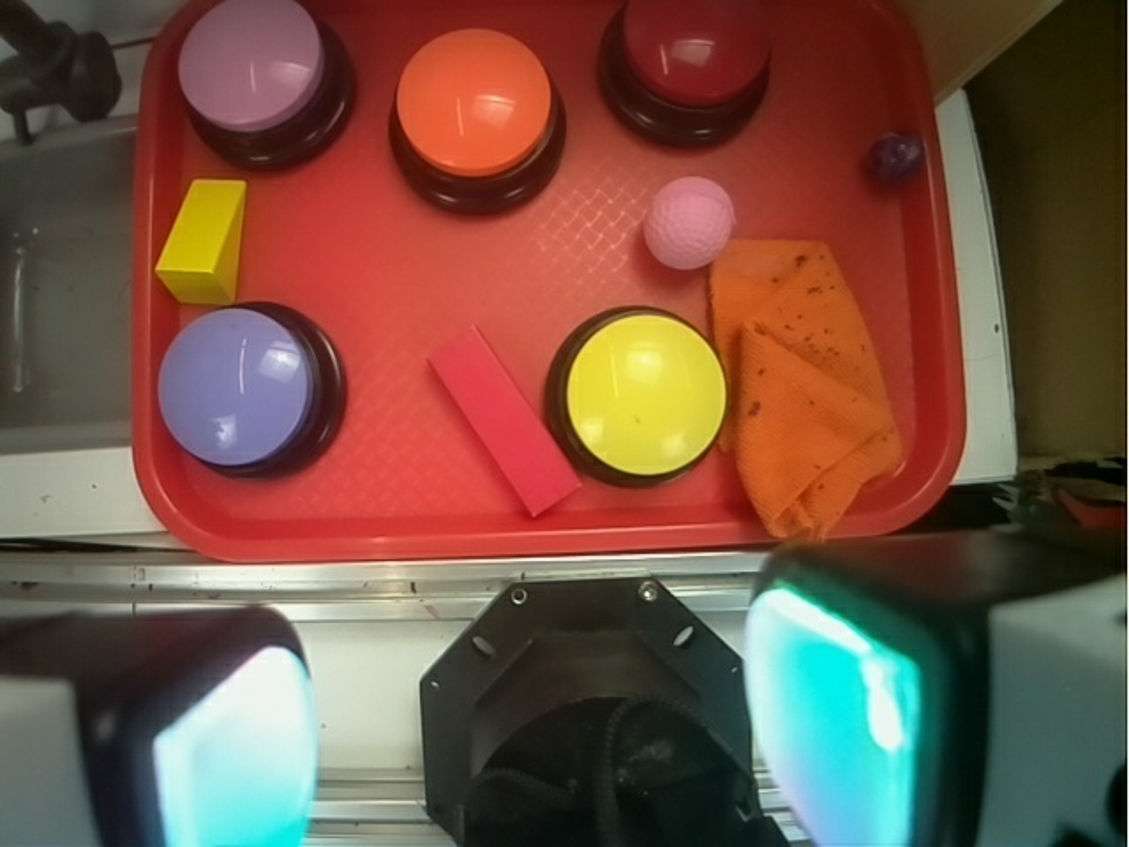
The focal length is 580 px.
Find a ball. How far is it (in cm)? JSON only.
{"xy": [688, 219], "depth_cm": 25.4}
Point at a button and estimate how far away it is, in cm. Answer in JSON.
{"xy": [251, 69], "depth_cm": 25.2}
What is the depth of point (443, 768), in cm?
26.1
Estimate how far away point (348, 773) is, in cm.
27.6
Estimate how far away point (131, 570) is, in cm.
27.6
